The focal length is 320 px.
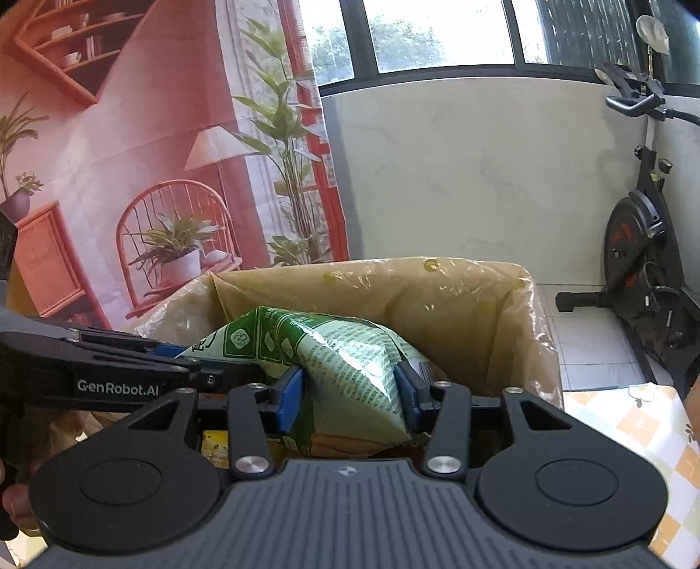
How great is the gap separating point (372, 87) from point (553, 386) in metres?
1.456

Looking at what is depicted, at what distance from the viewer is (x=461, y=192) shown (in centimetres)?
134.0

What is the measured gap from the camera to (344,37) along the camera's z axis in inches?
49.59

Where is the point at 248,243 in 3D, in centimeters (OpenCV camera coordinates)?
(-35.1, -16.7, 112.1)

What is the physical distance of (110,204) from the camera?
0.755m

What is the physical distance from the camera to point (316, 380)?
0.409 ft

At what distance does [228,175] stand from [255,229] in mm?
220

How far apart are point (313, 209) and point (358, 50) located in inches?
33.54

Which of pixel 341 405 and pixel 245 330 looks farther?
pixel 245 330

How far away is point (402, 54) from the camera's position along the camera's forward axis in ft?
4.039

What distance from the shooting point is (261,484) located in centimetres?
4.9

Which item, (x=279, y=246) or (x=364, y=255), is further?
(x=364, y=255)

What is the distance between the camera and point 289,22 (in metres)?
0.954

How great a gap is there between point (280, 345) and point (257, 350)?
0.018m

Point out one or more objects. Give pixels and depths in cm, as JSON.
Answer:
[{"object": "box", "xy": [460, 307], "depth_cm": 21.6}, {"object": "printed backdrop", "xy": [131, 175], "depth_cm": 77.9}]

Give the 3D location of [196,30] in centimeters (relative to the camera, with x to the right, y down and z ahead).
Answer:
(-50.0, -86.1, 74.4)

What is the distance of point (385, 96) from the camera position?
123.8cm

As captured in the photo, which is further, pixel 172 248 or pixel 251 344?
pixel 172 248
